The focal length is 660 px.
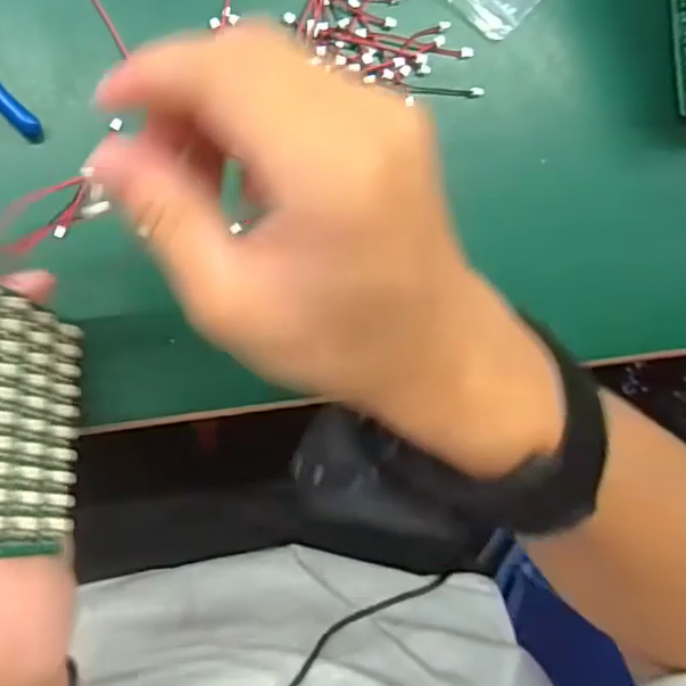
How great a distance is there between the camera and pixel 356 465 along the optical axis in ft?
0.782

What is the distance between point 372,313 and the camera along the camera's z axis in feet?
0.569

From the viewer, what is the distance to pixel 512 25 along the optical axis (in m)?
0.328

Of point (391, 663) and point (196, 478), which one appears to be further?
point (196, 478)

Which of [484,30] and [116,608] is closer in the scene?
[484,30]

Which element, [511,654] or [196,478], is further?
[196,478]

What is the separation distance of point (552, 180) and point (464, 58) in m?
0.073

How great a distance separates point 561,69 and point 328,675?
343mm

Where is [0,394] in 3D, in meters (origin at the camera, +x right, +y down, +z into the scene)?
(-0.109, 0.017, 0.198)

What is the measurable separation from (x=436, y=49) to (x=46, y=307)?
22.0cm

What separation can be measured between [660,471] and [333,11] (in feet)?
0.749

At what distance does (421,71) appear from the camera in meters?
0.314

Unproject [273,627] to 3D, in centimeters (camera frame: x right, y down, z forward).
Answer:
(-4.7, 15.8, 42.4)

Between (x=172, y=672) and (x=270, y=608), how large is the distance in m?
0.065

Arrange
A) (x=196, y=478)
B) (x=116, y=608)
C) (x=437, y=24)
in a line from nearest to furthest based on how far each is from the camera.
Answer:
(x=437, y=24)
(x=116, y=608)
(x=196, y=478)

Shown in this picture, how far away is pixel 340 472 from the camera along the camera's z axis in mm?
241

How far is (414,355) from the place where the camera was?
0.184 metres

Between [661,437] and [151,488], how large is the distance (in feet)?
1.140

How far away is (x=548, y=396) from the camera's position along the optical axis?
0.733 feet

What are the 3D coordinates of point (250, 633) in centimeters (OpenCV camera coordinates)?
(-6.0, 16.1, 41.9)

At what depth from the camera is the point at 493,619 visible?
49.6 cm

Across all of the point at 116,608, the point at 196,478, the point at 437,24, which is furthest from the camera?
the point at 196,478

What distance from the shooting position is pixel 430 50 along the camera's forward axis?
1.038 feet
